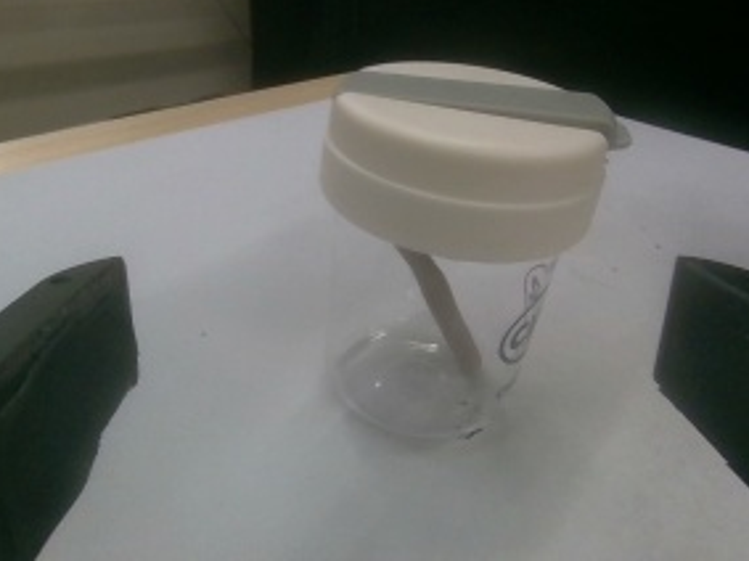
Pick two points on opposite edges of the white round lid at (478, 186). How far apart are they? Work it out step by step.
Real size: about 7.4 cm
Edges: (324, 162), (593, 205)
Size in pixels = sqrt((593 - 324)^2 + (205 - 162)^2) = 272 px
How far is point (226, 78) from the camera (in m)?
1.72
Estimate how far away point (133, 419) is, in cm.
20.2
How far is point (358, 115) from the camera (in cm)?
15.1
